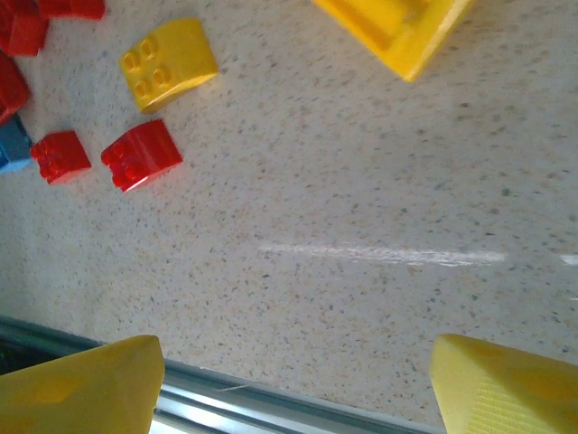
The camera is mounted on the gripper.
- Please estimate the real-world length of the yellow brick at 172,61, taking its longest visible dimension. Measure in cm. Answer in JSON.
- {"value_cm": 5.5}
- Quick one: depth of the yellow brick at 172,61 (cm)? Answer in JSON.
- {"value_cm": 19.3}
